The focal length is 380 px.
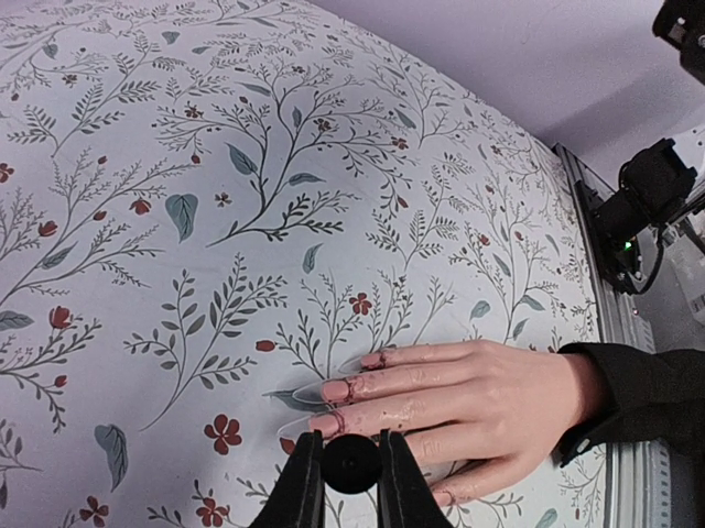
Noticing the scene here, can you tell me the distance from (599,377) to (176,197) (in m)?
0.288

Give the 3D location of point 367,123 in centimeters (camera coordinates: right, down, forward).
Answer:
(1.6, -12.2, 32.6)

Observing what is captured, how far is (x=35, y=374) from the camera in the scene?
118mm

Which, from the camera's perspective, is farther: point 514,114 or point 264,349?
point 514,114

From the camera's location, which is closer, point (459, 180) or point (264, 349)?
point (264, 349)

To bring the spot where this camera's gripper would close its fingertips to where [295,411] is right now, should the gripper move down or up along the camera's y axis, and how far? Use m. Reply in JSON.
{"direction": "down", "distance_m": 0.020}

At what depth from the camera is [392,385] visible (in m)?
0.166

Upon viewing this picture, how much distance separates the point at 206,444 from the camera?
138 millimetres

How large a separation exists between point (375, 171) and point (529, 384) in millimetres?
191

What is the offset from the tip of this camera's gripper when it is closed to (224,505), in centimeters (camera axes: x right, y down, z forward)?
(-5.2, 5.1, 3.3)

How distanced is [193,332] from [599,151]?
0.713 m

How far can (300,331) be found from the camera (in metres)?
0.188

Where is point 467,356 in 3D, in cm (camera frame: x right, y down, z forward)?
(6.3, 5.3, 19.0)

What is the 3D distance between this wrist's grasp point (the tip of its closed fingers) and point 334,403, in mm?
67

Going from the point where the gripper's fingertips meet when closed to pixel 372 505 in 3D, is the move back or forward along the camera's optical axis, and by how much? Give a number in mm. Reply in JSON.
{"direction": "back", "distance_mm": 33}

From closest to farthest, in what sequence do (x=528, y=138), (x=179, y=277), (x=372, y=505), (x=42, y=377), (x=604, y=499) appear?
(x=372, y=505), (x=42, y=377), (x=179, y=277), (x=604, y=499), (x=528, y=138)

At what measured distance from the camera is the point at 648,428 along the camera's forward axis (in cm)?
21.9

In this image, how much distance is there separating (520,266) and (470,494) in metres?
0.206

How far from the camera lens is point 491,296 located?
265mm

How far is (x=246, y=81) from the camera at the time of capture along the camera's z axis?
11.48 inches

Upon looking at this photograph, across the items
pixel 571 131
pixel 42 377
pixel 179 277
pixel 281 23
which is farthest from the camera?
pixel 571 131

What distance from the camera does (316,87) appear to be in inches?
12.92

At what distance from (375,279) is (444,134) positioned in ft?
0.750

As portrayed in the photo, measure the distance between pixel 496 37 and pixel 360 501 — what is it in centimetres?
60.6

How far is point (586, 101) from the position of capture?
512 mm

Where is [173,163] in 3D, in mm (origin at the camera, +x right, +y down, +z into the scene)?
(-110, -60, 212)
